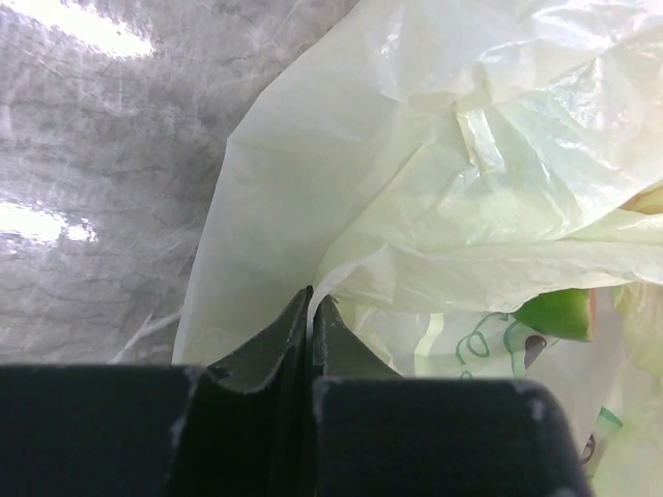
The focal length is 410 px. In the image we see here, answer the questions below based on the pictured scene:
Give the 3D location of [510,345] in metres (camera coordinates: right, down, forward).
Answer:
(0.092, 0.048, 0.207)

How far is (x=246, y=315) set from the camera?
156 millimetres

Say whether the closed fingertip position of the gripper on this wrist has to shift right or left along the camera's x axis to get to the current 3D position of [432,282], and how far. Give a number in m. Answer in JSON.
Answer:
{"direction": "right", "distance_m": 0.045}

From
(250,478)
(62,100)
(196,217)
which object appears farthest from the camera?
(196,217)

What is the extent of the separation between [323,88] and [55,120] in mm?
83

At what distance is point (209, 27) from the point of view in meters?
0.12

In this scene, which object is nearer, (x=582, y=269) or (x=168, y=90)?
(x=168, y=90)

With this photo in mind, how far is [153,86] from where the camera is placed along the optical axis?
12.2cm

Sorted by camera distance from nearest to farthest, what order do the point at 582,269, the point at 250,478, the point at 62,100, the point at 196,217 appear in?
the point at 250,478
the point at 62,100
the point at 196,217
the point at 582,269

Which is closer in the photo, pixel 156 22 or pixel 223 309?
pixel 156 22

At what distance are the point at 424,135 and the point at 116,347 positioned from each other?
138mm

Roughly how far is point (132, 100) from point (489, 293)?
14.1cm

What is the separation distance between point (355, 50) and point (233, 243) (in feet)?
0.26

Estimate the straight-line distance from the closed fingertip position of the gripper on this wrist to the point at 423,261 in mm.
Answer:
44

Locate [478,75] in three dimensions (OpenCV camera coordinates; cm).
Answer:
(5.6, -6.7, 15.3)

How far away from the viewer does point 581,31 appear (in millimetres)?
160

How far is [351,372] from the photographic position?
0.253ft

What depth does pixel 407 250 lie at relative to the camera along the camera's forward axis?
154 mm

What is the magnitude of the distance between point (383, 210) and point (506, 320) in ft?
0.32

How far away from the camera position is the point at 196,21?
0.398 ft

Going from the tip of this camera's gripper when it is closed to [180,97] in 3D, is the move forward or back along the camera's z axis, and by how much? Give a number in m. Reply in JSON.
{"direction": "back", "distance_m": 0.023}

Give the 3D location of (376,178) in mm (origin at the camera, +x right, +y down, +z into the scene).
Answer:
(18, -28, 155)

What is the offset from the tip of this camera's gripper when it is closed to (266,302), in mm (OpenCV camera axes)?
(-19, 2, 8)

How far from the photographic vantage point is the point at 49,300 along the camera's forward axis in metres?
0.13

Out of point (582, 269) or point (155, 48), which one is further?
point (582, 269)

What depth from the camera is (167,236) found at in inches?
5.43

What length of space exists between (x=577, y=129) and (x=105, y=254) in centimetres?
18.9
